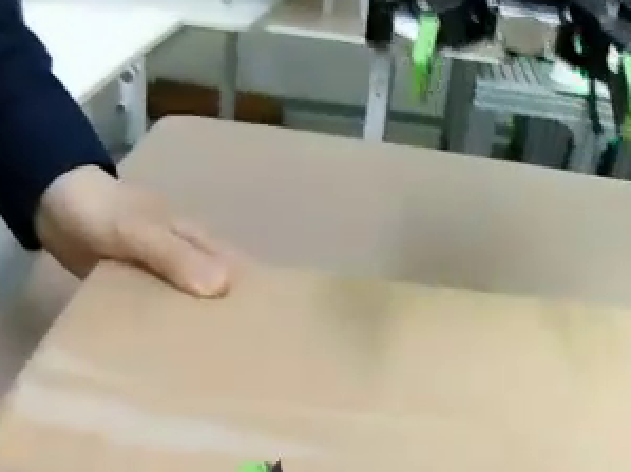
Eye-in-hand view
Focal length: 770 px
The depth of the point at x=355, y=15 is 1.798 metres.
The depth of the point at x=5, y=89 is 0.415 metres.
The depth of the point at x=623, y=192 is 0.804 metres.
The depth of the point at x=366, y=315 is 0.373 metres.
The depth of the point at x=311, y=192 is 0.734 metres.
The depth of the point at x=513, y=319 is 0.379 metres.
